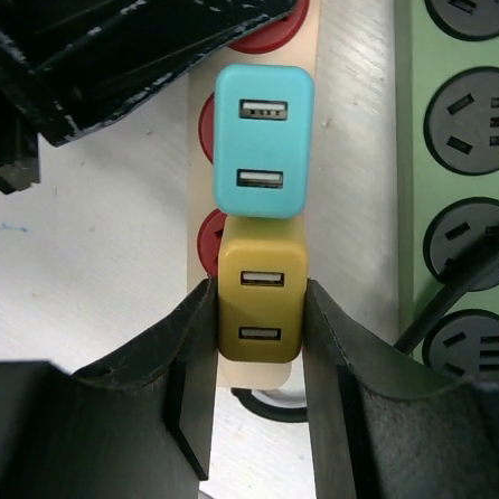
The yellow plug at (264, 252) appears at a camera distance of 128 millimetres.
